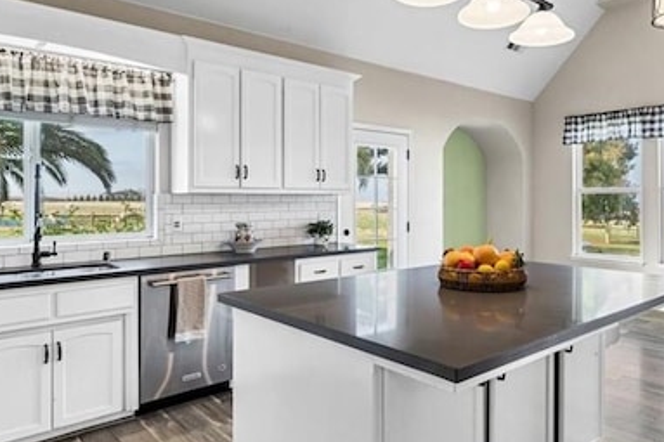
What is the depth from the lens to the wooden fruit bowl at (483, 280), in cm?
218.0
